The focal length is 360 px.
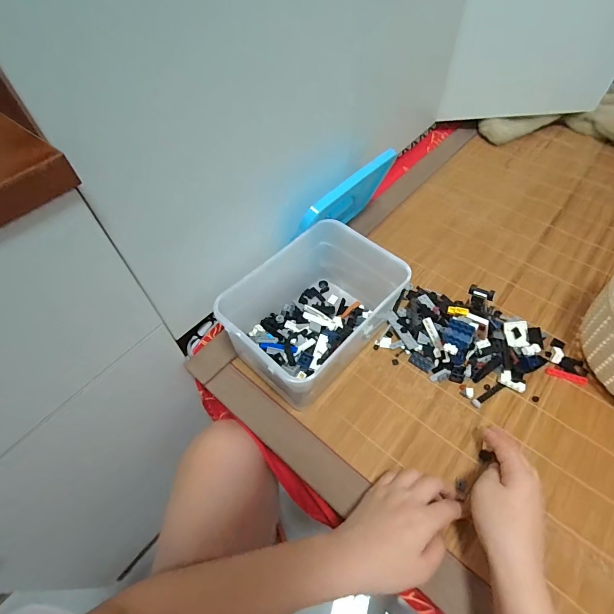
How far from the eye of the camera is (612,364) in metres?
0.429

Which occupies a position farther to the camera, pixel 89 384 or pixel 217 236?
pixel 217 236

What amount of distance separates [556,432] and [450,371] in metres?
0.138

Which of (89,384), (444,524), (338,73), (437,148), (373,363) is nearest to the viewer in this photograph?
(444,524)

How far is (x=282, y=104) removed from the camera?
53.7cm

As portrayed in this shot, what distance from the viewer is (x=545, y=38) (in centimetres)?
76.5

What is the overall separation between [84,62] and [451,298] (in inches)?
20.65

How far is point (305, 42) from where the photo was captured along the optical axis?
0.516 meters

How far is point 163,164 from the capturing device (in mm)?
412

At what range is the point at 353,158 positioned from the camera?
2.080ft

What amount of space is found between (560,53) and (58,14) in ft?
3.131

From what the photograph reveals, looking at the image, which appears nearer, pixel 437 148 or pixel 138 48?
pixel 138 48

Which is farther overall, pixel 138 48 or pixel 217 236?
pixel 217 236

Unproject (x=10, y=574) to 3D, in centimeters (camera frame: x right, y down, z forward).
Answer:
(-37.0, 33.4, 44.5)

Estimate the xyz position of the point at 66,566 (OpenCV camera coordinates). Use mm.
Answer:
(-343, 371, 510)

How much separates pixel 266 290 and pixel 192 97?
0.841 feet

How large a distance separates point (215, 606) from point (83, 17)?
505 millimetres

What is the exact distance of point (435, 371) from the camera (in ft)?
1.596

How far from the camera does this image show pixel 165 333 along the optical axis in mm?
454

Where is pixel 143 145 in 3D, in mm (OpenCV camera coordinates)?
(-175, -173, 381)

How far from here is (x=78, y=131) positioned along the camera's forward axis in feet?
0.941

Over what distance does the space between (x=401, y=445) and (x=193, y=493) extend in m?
0.255

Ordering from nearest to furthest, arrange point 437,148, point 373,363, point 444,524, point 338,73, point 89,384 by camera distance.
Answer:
1. point 444,524
2. point 89,384
3. point 373,363
4. point 338,73
5. point 437,148
